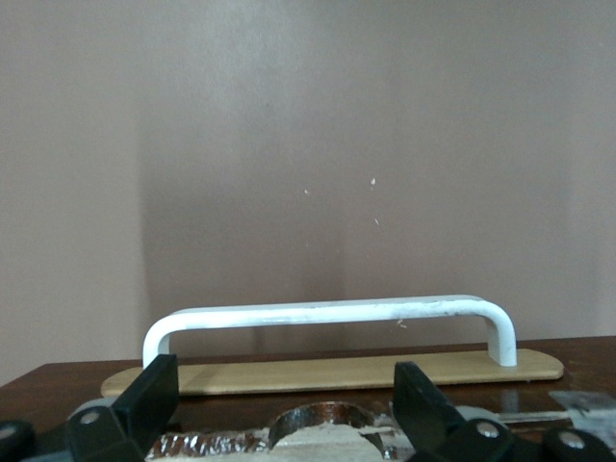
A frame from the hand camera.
**Estimate, in the real 3D scene, the distance from the point at (451, 354) to the drawer near (327, 370). Report lengths in centimeters.**
6.9 centimeters

**Estimate, in the real 3D scene, the distance from the point at (501, 64) to the point at (427, 439). Report lengths in centimeters.**
30.0 centimeters

**Estimate, in the real 3D scene, the distance from the point at (95, 269) to the point at (287, 158). Report lengths in centimeters.**
19.0 centimeters

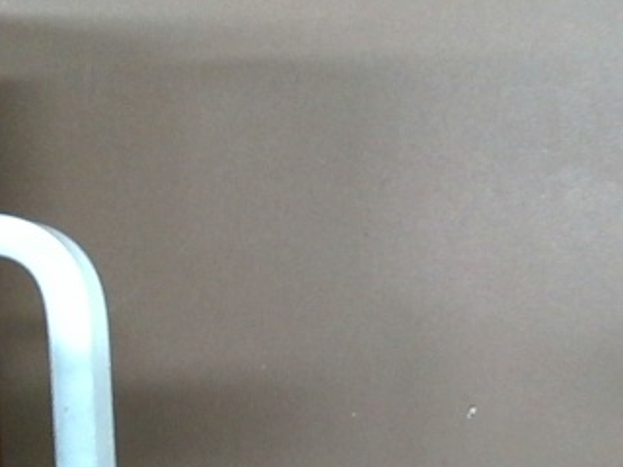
**Estimate, in the real 3D scene, the distance from the point at (191, 51) to the point at (427, 197). Report lengths in centimeters.**
10.3 centimeters

**Estimate, in the real 3D scene, the distance from the point at (172, 306) to the point at (16, 104). Report lengths in centimeters.**
9.6 centimeters

**Estimate, in the real 3D scene, the distance from the point at (616, 209) to the point at (456, 456). Report lengths in centimeters.**
11.0 centimeters

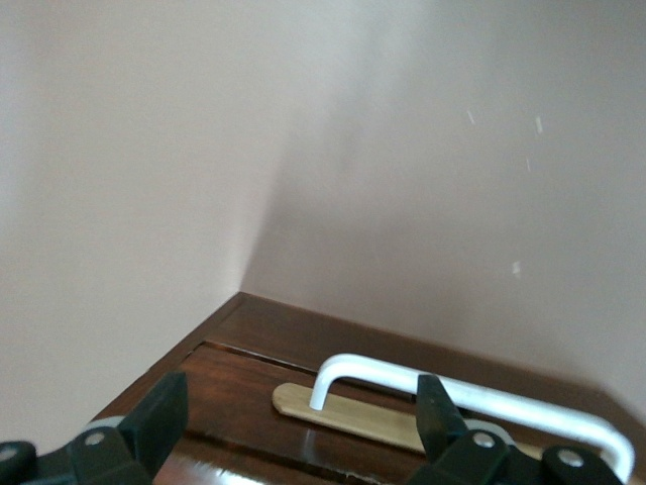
**Estimate, in the real 3D scene, the distance from the drawer near (303, 388) to the point at (312, 426). Report lengths in centimeters.**
3.0 centimeters

**Estimate, in the real 3D scene, the distance from the point at (126, 439) to the point at (453, 467). Report lengths in centimeters.**
9.1 centimeters

**Estimate, in the real 3D scene, the distance from the point at (250, 405) to the point at (298, 452). Report lengths in centimeters.**
3.9 centimeters

